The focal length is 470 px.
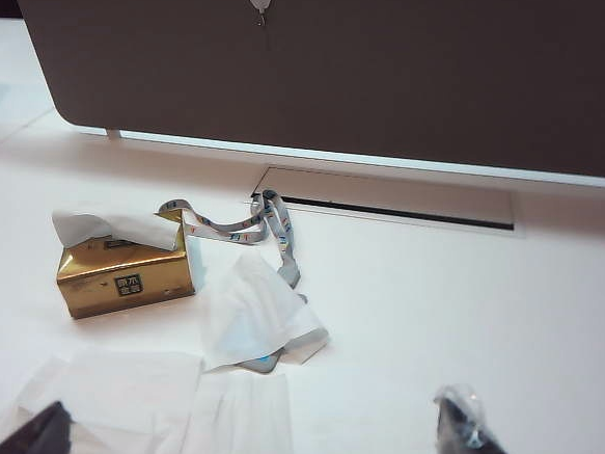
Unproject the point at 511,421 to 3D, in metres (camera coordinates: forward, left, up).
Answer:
(0.418, -0.183, -0.170)

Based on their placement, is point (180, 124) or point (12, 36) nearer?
point (180, 124)

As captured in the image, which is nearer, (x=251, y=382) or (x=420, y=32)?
(x=251, y=382)

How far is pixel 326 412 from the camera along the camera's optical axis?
1.405ft

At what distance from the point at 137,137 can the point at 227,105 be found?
21.9cm

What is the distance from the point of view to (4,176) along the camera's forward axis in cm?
77.8

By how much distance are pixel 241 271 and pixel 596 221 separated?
0.480 meters

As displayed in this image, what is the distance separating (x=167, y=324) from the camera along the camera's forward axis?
1.693ft

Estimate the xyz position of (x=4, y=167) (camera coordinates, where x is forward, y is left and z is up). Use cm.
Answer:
(80.0, 50.5, 10.0)

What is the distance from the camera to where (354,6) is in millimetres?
626

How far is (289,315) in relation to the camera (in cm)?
49.1

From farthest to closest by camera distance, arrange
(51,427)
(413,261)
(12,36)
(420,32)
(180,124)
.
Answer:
1. (12,36)
2. (180,124)
3. (420,32)
4. (413,261)
5. (51,427)

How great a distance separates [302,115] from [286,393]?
0.449 metres

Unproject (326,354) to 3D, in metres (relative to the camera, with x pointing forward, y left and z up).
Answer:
(0.479, -0.024, -0.129)

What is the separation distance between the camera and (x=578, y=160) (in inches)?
26.86

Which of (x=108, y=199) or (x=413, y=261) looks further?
(x=108, y=199)

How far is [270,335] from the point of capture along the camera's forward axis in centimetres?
48.6

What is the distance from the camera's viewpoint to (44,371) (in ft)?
1.540

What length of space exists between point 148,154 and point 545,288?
2.119 ft

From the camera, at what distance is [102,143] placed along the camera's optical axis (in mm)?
863

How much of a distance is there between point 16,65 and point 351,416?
1.261 m

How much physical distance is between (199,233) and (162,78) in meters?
0.292

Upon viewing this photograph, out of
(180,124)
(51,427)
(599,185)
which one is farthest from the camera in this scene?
(180,124)
